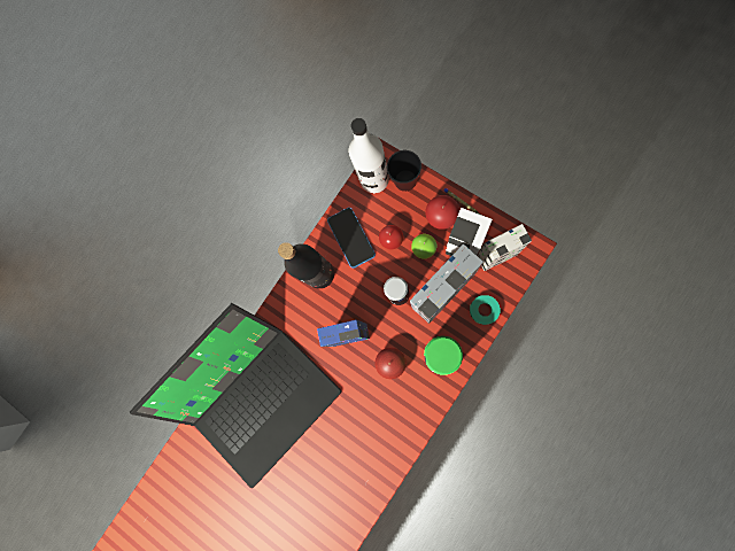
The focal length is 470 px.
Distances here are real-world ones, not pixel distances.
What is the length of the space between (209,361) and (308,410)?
262 mm

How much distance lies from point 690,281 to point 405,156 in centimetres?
141.3

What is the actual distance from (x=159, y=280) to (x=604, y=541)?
6.888 feet

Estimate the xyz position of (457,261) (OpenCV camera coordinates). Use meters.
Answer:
(0.184, -0.029, 0.960)

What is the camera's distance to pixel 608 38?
6.687 ft

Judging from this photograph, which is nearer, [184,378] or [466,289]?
[184,378]

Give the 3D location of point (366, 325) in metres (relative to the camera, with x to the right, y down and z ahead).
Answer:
(-0.001, 0.123, 1.159)

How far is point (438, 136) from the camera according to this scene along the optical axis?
6.773ft

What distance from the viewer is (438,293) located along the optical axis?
955 mm

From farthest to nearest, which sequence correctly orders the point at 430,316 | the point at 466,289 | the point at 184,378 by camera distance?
the point at 466,289, the point at 184,378, the point at 430,316

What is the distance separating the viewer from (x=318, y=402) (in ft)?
3.72

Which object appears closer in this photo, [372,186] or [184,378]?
[184,378]

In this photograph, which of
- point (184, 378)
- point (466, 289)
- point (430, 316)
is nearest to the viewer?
point (430, 316)

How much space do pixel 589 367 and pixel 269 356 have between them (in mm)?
1320

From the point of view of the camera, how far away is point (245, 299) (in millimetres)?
2059

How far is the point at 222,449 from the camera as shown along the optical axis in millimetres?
1146

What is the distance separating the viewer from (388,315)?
1158 mm

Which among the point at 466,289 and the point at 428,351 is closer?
the point at 428,351

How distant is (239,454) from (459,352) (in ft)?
1.94

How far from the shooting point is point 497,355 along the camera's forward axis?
1896 mm

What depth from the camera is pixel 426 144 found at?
2065mm

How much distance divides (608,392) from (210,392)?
1497 mm

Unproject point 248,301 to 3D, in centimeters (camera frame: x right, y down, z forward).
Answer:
(-52.0, 11.3, 205.5)
